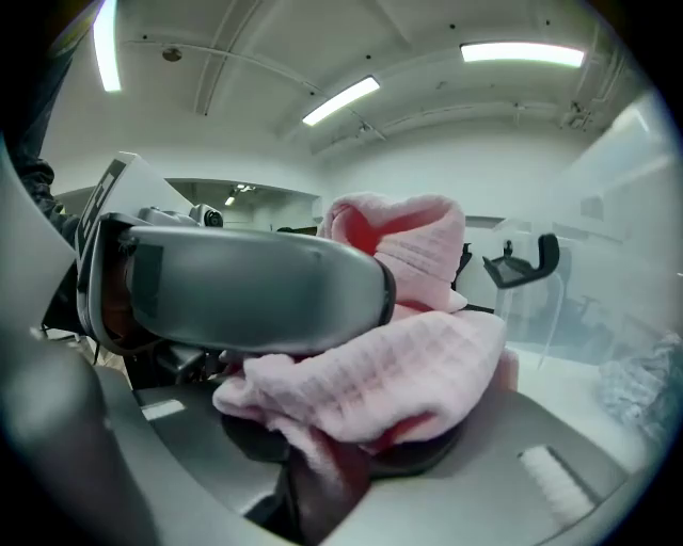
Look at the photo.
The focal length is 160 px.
Input: Estimate depth: the spot at pixel 272,173. Tell me briefly.
Output: Maybe 266 cm.
Input: Is distance camera to the spot at pixel 426,155 smaller than 90 cm? (yes/no)
Output: No.
Input: Would the spot at pixel 460,150 be farther from the viewpoint than the spot at pixel 380,157? (yes/no)
Output: No.
